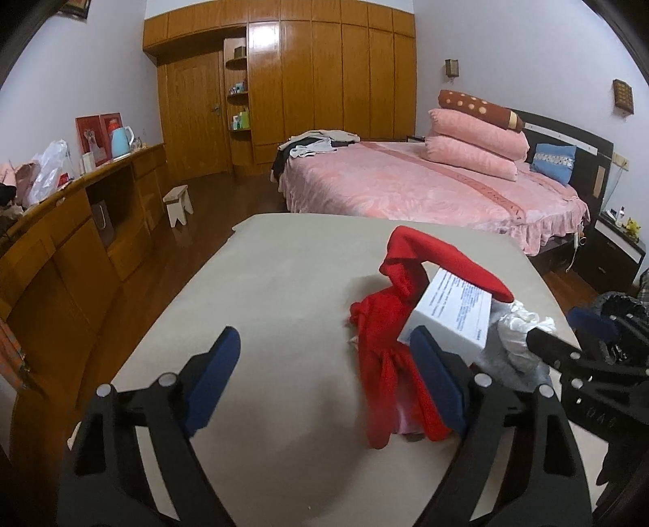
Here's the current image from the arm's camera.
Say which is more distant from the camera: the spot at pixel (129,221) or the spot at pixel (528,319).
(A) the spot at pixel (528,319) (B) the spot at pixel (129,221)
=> B
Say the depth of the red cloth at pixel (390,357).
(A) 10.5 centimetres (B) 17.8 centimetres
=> B
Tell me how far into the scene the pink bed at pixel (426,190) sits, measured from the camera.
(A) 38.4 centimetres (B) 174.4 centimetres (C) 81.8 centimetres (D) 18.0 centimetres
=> C
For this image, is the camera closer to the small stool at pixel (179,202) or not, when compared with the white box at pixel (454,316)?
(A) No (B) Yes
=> A
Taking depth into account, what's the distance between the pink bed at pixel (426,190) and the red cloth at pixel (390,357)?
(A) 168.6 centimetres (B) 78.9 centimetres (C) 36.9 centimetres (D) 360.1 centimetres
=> B
